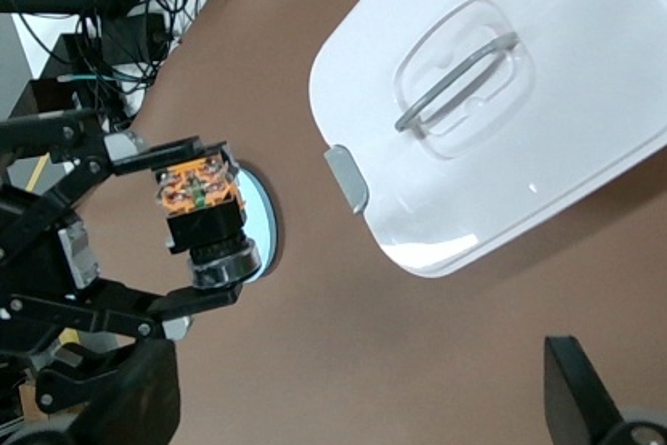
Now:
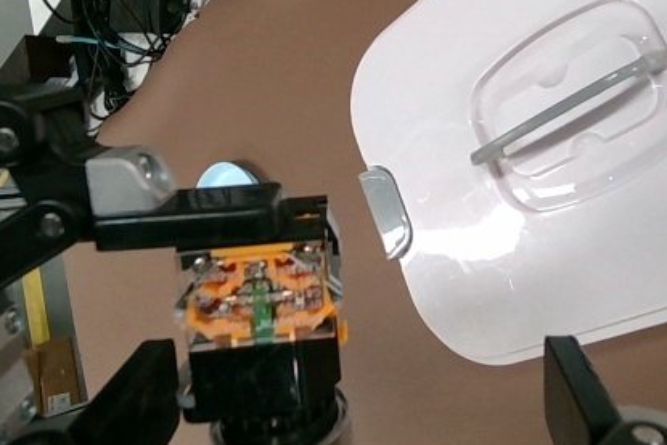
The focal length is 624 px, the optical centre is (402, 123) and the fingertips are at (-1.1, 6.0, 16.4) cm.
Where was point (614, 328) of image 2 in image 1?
[510, 233]
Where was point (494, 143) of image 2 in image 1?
[409, 112]
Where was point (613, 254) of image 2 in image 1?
[501, 180]
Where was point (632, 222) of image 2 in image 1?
[510, 155]
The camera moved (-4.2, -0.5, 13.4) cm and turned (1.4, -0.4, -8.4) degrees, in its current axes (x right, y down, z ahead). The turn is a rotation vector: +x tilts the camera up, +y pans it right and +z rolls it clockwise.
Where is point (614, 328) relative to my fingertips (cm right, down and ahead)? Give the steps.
In image 1: (510, 233)
Lens distortion: small
Without the rotation = (510, 233) rotated by (-1.4, 0.4, 8.4) degrees = (497, 264)
Parallax in x = 497 − 614 = -117 px
Pixels from centre = 497 − 402 = 95 px
Depth = (focal length × move right − pixels from centre × move ahead) ÷ parallax = (624 × (-4.2) − 95 × 13.4) ÷ (-117) = (-2620.8 − 1273) ÷ (-117) = -3893.8 ÷ (-117) = 33.3 cm
Right of the camera ≈ 11.4 cm
Down from the camera ≈ 11.0 cm
Offset = (right, down, depth) − fingertips = (11.4, 11.0, 33.3) − (-1.1, 6.0, 16.4) = (12.5, 5.0, 16.9) cm
Between the fingers? no
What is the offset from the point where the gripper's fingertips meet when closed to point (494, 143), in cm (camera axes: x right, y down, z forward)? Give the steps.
In image 1: (409, 112)
Lens distortion: small
Without the rotation = (409, 112) rotated by (-1.4, 0.4, 8.4) degrees = (414, 129)
Parallax in x = 414 − 494 = -80 px
Pixels from centre = 414 − 402 = 12 px
Depth = (focal length × move right − pixels from centre × move ahead) ÷ parallax = (624 × (-4.2) − 12 × 13.4) ÷ (-80) = (-2620.8 − 160.8) ÷ (-80) = -2781.6 ÷ (-80) = 34.8 cm
Right of the camera = (x − centre x) × depth ÷ focal length = (494 − 402) × 34.8 ÷ 624 = 5.1 cm
Down from the camera = (y − centre y) × depth ÷ focal length = (143 − 123) × 34.8 ÷ 624 = 1.1 cm
Offset = (right, down, depth) − fingertips = (5.1, 1.1, 34.8) − (-1.1, 6.0, 16.4) = (6.2, -4.9, 18.4) cm
Between the fingers? no
